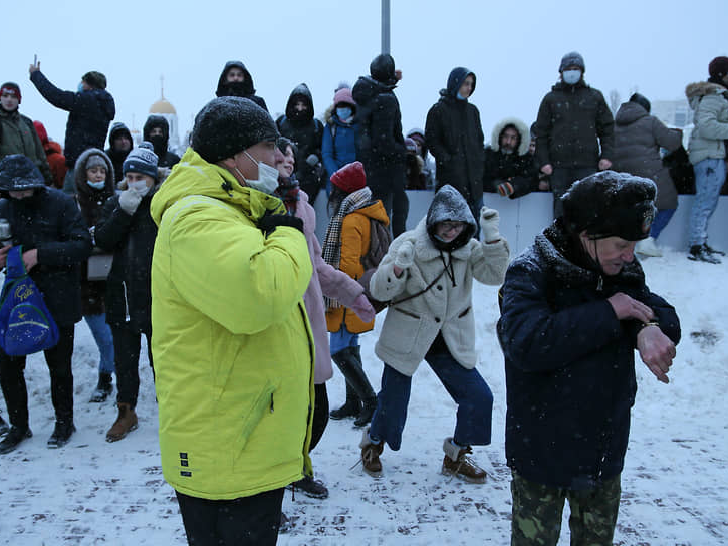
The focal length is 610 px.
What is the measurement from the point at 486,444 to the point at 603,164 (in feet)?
17.9

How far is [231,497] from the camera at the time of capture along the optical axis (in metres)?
2.12

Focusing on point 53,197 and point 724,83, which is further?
point 724,83

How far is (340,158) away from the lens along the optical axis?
8.12 metres

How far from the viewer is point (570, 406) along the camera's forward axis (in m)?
2.41

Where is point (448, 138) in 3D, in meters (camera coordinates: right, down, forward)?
(1.09, -1.75, 7.95)

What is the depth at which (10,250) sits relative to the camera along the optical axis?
4969 millimetres

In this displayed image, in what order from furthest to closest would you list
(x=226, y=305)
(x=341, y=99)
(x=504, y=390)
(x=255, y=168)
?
(x=341, y=99) → (x=504, y=390) → (x=255, y=168) → (x=226, y=305)

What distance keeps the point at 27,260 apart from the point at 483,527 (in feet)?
13.1

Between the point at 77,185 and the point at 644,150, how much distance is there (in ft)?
24.5

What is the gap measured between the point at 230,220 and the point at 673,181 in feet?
30.0

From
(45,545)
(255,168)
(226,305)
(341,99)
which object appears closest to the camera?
(226,305)

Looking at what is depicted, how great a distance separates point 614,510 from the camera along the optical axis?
2.55m

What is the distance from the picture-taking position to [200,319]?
2.06 metres

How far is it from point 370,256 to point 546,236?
2805 mm

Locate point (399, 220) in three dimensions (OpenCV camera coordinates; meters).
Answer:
(0.46, -0.70, 8.12)

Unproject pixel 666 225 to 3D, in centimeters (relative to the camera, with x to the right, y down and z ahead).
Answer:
(459, -72, 933)

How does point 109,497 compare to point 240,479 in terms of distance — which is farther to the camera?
point 109,497

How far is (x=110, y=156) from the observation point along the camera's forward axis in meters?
7.92

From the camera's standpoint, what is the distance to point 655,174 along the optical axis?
8945mm

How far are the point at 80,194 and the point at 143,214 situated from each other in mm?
1467

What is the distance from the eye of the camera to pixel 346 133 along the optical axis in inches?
317

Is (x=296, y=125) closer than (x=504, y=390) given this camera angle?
No
